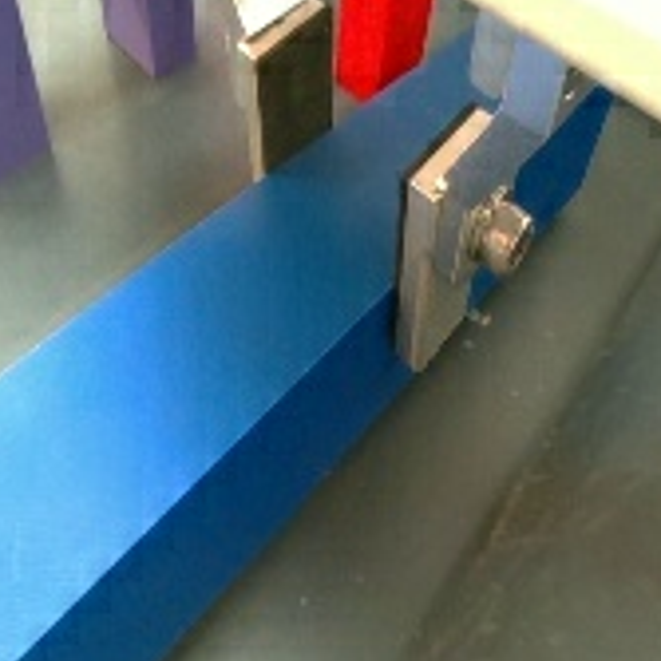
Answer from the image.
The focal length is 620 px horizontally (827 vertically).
Can you tell how far pixel (x=247, y=29) is from the camera? Report lengths in cm. No need to be exact. 13 cm
Does pixel (x=21, y=508) or pixel (x=251, y=29) sit farther from the camera? Pixel (x=251, y=29)
what is distance of pixel (x=532, y=449) to the camera
Report lengths in cm. No need to be exact. 17 cm
Need depth of pixel (x=492, y=591) from the camera. Report lengths in cm. No need to be exact. 13 cm
How far is pixel (x=417, y=631) from where the picture was taken? Report lengths in cm. No need to be exact. 14 cm
